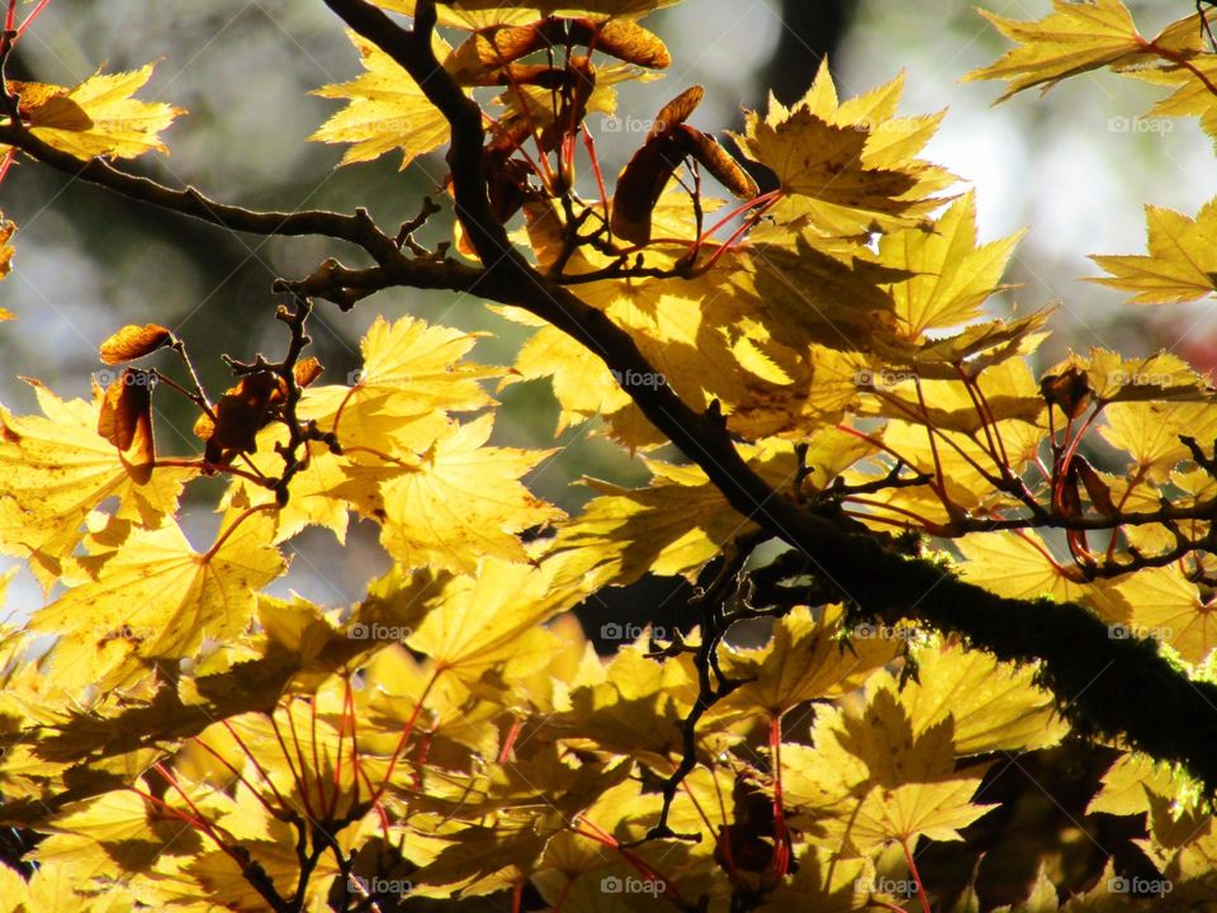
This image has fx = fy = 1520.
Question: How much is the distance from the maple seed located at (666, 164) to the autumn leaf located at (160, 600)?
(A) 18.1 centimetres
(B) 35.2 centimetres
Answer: A

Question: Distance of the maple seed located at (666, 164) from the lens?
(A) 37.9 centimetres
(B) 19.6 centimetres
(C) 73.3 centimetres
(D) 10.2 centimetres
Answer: A

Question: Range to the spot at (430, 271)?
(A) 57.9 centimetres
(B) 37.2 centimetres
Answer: B

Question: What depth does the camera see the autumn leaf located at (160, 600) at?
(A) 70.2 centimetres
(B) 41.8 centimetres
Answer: B

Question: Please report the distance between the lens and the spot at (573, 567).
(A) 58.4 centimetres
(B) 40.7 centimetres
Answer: B

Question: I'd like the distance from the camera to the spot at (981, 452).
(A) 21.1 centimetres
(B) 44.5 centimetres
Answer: B

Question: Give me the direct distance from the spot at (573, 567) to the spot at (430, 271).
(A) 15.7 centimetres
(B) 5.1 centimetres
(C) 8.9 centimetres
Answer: C

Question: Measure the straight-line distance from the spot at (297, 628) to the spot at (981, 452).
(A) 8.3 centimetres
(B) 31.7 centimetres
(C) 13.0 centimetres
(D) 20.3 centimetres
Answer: D

